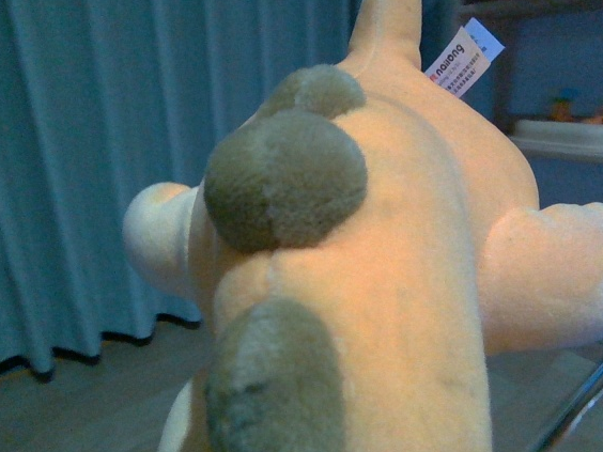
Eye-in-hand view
Comparing the spot at pixel (87, 375) with the spot at pixel (379, 212), the object at greater depth is the spot at pixel (87, 375).
Comparing the spot at pixel (251, 190) with the spot at pixel (36, 136), the object at greater depth is the spot at pixel (36, 136).
distance from the spot at pixel (588, 328) to the spot at pixel (251, 190) is roughly 11 cm
From the lens, the spot at pixel (24, 162) is about 87 cm away.
